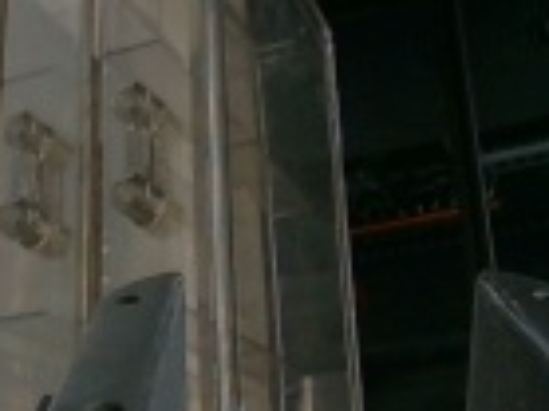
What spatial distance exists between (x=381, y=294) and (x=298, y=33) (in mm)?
1687

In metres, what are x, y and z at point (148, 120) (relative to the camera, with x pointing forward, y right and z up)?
(0.220, -0.032, 0.021)

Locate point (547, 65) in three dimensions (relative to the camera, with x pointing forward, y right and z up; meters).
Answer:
(1.554, 0.481, 0.244)

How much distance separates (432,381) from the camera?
6.066ft

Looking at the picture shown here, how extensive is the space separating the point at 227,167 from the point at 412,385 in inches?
67.69

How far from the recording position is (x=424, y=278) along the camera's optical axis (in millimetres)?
1957

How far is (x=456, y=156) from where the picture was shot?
126.2 centimetres

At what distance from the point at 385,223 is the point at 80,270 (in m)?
1.842

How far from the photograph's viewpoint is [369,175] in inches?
75.71

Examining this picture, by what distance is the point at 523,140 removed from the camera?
1958 millimetres

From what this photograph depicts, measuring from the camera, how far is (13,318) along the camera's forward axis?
21.7 cm

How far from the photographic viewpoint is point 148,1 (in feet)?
0.787

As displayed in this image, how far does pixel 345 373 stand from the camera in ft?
1.007

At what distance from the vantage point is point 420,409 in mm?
1838

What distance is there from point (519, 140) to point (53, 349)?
1860 mm

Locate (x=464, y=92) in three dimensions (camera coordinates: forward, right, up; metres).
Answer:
(1.293, 0.279, 0.163)
